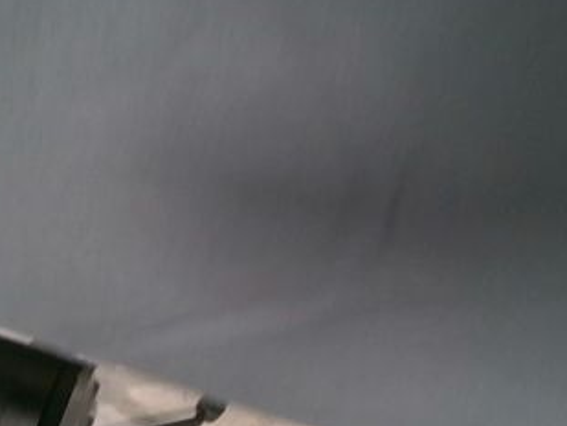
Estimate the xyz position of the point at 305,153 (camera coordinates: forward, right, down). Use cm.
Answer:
(16.4, 0.5, -1.3)

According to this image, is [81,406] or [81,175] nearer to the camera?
[81,175]

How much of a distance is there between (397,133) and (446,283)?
1.79 inches

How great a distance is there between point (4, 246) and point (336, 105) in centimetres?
9.8

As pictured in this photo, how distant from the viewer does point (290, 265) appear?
0.601ft

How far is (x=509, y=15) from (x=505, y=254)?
0.059 m

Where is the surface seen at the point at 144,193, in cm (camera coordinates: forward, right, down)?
(17.4, -3.4, -0.5)

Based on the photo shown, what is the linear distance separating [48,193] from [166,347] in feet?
0.192

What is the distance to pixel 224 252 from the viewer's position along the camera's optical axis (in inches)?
7.19

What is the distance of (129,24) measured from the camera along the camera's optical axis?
150mm

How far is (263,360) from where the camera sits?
20.6 cm

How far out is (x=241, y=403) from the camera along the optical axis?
21.8cm

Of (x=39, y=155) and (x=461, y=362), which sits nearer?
(x=39, y=155)

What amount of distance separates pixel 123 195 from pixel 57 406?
0.361 metres

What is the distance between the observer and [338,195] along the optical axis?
0.170 m

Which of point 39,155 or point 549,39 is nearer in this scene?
point 549,39

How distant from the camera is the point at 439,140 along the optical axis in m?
0.159

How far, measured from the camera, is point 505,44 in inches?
5.73

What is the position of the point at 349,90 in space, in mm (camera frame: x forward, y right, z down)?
(154, 14, -26)

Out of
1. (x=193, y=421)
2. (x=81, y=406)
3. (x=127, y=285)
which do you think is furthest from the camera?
(x=193, y=421)

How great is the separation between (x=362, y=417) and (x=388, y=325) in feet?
0.134

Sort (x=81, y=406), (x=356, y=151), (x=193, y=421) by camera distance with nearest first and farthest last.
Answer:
(x=356, y=151) < (x=81, y=406) < (x=193, y=421)

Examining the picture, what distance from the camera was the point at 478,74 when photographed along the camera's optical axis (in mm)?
150
